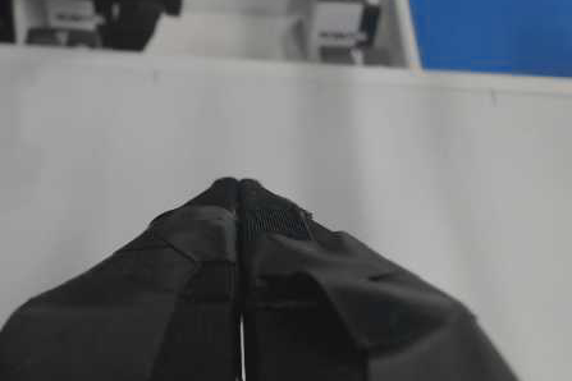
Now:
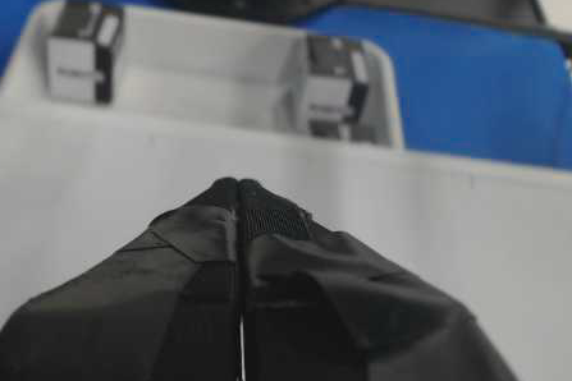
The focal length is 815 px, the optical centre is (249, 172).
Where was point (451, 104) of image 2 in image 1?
[468, 22]
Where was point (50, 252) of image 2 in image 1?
[57, 200]
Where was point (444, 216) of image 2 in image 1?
[466, 136]
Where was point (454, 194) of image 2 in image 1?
[475, 113]
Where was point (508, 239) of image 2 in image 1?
[534, 155]
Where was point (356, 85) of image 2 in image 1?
[367, 8]
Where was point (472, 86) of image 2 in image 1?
[490, 2]
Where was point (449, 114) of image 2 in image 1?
[467, 32]
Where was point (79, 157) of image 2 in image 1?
[82, 102]
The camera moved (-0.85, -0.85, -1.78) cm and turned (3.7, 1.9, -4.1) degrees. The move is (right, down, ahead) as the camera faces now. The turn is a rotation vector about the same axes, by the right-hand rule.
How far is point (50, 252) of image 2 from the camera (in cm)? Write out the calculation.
Match in image 1: (57, 200)
Lens distortion: small
With the camera's turn undone = (57, 200) rotated by (-3.7, -1.9, 4.1) degrees = (24, 238)
Parallax in x = 24 - 50 = -26 px
Pixels from centre = 24 - 249 = -225 px
Depth = (focal length * move right - pixels from centre * move ahead) / parallax = (815 * (-0.85) - (-225) * (-1.78)) / (-26) = (-692.75 - 400.5) / (-26) = -1093.25 / (-26) = 42.0 cm
